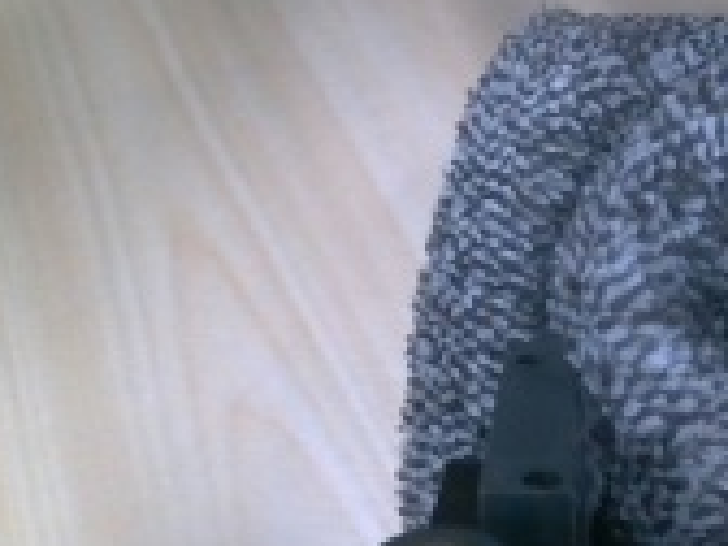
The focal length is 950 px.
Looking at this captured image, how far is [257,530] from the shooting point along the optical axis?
15.0cm

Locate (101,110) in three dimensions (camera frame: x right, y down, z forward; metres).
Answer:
(-0.053, -0.033, 0.219)

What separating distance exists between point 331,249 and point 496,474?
3.89 inches

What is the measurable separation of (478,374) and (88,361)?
104 millimetres

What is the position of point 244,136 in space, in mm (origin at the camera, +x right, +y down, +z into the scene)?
(-21, -26, 192)

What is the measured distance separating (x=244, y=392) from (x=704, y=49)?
0.317 feet

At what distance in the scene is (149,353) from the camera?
179 millimetres

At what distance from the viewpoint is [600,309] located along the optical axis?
0.088 meters

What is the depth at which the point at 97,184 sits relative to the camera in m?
0.208

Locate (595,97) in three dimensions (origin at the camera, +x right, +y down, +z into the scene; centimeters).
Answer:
(2.5, -1.9, 10.1)

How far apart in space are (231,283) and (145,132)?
4.8 cm

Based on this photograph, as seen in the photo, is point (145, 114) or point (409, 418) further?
point (145, 114)

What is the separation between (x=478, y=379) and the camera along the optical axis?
0.332 ft

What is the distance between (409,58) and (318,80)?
19 millimetres

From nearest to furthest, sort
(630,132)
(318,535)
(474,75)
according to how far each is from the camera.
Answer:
1. (630,132)
2. (318,535)
3. (474,75)

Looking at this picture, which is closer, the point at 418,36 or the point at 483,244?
the point at 483,244

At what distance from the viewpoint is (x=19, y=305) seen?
0.203 m

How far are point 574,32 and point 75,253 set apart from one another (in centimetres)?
12.3

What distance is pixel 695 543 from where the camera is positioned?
7.3 cm

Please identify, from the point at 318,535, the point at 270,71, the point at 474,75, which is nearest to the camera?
the point at 318,535

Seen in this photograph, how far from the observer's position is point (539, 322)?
0.099m

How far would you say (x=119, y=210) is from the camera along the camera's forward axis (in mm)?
201
